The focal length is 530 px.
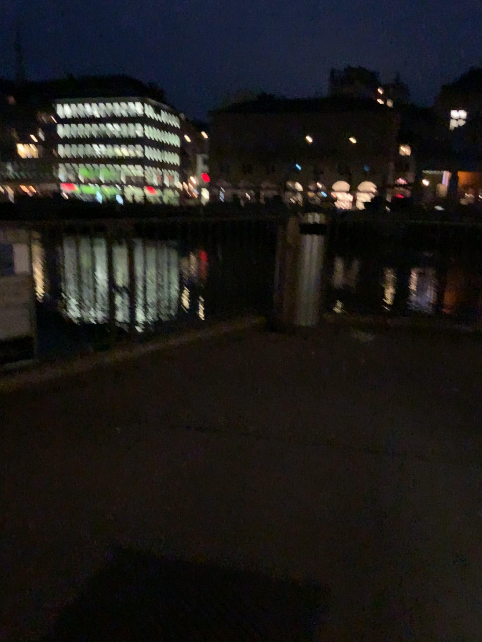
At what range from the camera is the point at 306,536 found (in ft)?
7.00

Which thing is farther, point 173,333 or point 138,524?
point 173,333

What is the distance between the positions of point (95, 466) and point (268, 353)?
2.19 m

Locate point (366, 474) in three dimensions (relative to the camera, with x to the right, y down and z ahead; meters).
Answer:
(0.62, 0.78, 2.61)

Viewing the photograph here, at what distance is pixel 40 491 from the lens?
7.95 ft

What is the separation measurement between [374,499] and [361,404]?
3.90 ft

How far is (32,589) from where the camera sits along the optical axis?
1.86 metres

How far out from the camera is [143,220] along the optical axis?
415 centimetres

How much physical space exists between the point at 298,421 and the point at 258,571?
1335mm

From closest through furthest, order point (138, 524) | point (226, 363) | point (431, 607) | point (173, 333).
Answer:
point (431, 607), point (138, 524), point (226, 363), point (173, 333)

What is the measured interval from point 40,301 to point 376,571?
2.75 meters

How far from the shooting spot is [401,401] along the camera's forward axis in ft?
11.8

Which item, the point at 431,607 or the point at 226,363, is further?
the point at 226,363

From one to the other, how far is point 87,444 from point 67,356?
1220mm

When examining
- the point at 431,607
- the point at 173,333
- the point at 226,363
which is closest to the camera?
the point at 431,607

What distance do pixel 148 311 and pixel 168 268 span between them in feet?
1.32

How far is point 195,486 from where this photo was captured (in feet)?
8.14

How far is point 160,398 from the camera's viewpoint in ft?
11.7

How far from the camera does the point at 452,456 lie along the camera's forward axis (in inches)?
110

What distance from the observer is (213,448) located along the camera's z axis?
9.29 ft

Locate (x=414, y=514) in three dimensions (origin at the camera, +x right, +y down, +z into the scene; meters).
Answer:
(0.74, 0.85, 2.27)

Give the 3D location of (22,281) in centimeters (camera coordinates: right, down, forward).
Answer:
(-148, -23, 363)
